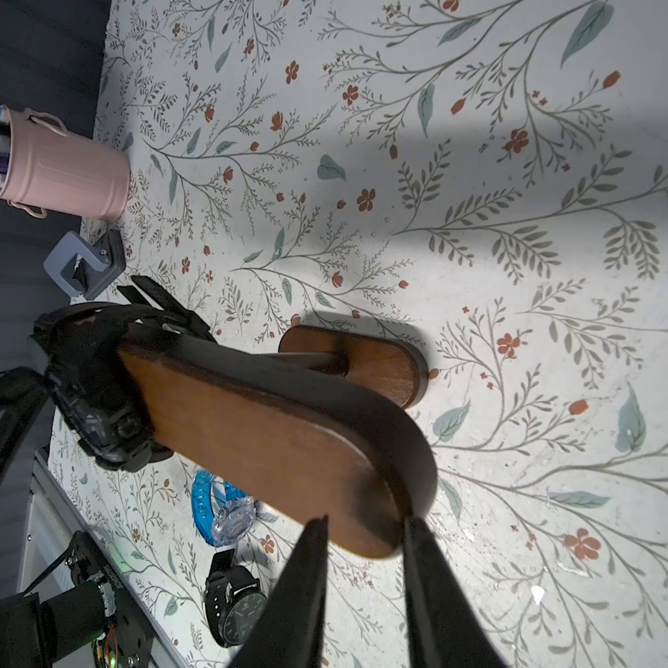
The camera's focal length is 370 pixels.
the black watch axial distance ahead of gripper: 0.118 m
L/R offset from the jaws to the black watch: left 0.112 m
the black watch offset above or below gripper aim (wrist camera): down 0.239 m
